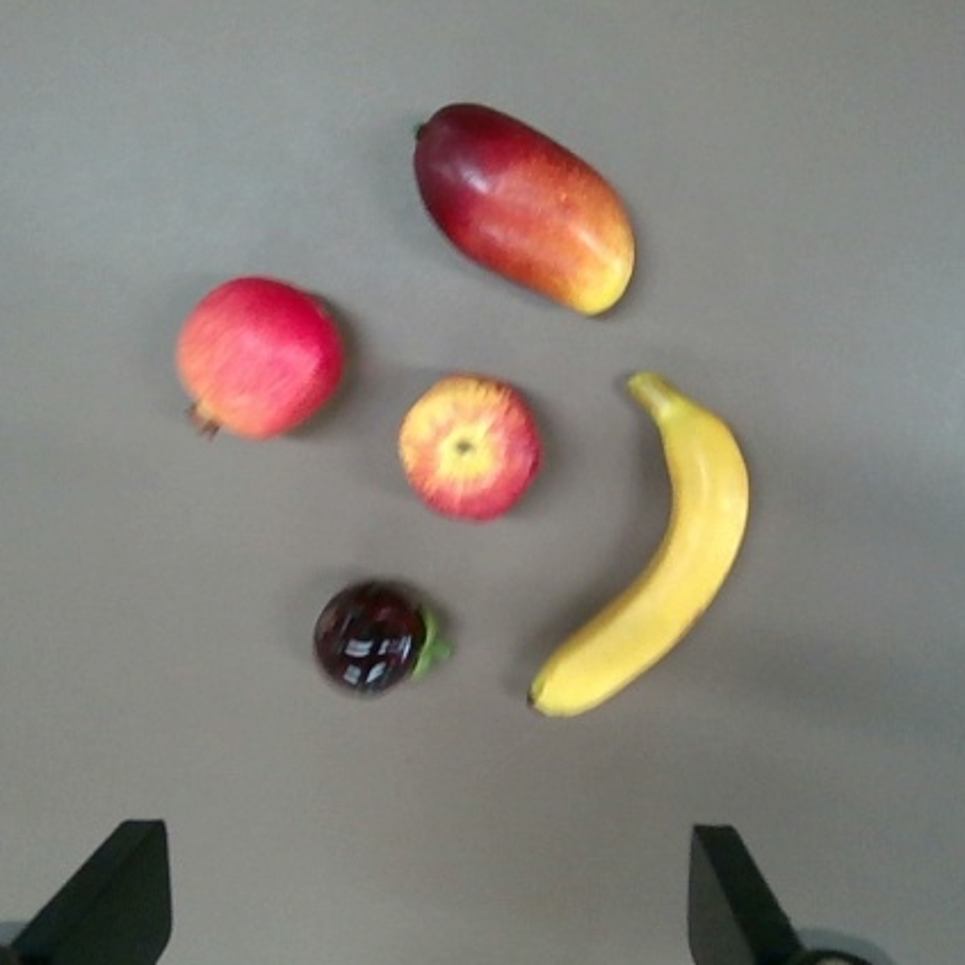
How far would the fingers have to move in a straight line to touch the apple?
~27.6 cm.
